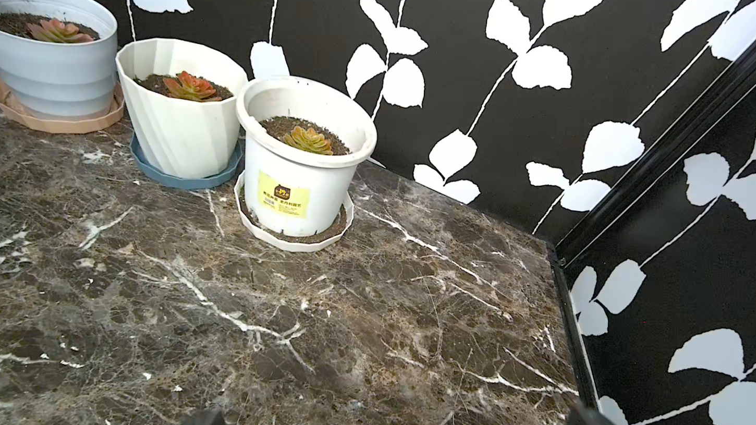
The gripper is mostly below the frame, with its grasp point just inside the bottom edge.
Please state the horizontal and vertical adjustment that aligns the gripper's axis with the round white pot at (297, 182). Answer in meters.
Go 0.112 m left and 0.054 m down.
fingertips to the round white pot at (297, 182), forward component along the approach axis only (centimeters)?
Estimated 31.8 cm.
